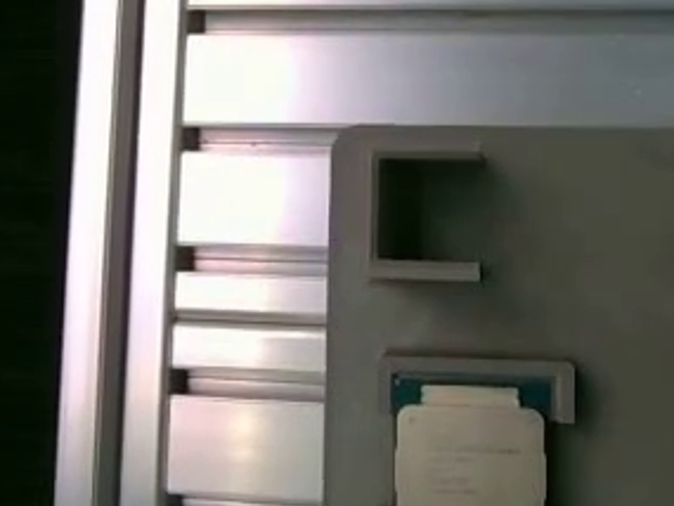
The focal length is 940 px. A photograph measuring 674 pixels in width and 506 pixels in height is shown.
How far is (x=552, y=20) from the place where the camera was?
29.2 cm

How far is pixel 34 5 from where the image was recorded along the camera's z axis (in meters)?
1.124

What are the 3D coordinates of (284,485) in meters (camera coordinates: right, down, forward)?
(-0.016, 0.073, 0.306)

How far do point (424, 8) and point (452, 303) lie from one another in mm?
95

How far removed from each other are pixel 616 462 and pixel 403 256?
88 mm

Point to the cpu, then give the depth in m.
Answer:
[469, 485], 0.277 m

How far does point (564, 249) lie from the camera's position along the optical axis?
286 millimetres

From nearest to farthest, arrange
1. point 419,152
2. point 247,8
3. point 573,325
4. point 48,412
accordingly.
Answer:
point 419,152 → point 573,325 → point 247,8 → point 48,412

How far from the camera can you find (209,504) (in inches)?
12.27

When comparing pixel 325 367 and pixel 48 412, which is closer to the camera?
pixel 325 367

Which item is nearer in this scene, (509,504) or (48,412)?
(509,504)

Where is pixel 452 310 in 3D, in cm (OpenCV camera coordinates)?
(3.6, 1.7, 29.1)

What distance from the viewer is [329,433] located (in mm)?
298

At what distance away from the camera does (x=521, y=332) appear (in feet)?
0.946

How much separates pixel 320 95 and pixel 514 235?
7.7 cm

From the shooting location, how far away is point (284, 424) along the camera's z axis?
30.5 cm

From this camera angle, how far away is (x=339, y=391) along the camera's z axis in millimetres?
297

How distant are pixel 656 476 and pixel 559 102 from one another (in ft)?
0.381
